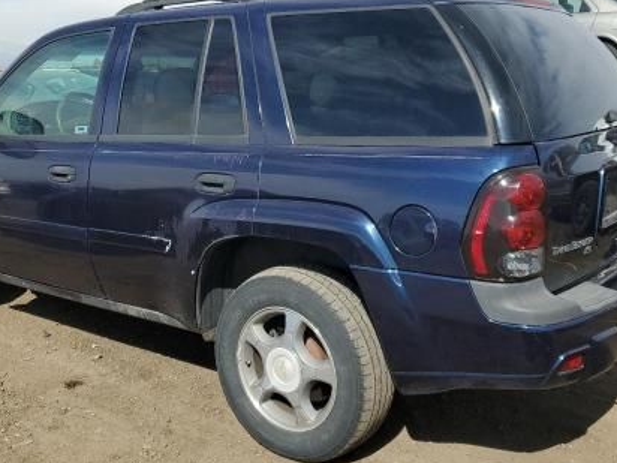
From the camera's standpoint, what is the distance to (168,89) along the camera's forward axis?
12.0 feet

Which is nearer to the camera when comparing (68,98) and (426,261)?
(426,261)

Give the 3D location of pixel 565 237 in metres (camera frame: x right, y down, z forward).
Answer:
(0.90, 0.02, 2.85)

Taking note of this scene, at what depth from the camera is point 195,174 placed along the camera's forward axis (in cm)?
338

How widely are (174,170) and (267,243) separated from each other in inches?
21.1

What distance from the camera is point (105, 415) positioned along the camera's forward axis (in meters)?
3.75

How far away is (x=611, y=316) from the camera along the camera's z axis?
291 cm

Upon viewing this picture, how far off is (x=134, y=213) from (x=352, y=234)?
1.19 metres

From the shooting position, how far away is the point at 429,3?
298 cm

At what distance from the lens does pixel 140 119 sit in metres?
3.72

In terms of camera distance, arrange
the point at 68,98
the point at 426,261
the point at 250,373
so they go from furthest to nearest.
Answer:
the point at 68,98 > the point at 250,373 > the point at 426,261

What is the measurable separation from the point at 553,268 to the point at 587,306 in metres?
0.18

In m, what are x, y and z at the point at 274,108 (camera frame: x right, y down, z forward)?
(-0.14, -0.50, 3.23)

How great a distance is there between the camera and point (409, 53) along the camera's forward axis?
9.65ft

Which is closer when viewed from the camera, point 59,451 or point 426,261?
point 426,261

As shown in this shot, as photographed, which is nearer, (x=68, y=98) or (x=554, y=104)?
(x=554, y=104)

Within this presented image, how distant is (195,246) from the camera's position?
3393 millimetres

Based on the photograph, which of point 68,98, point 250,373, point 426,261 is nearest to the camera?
point 426,261

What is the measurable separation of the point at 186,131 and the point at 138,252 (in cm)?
60

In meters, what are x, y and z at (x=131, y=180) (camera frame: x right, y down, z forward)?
(-0.80, -0.23, 3.60)

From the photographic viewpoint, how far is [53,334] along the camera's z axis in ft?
15.7

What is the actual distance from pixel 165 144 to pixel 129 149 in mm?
224

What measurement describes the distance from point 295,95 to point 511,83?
86 centimetres
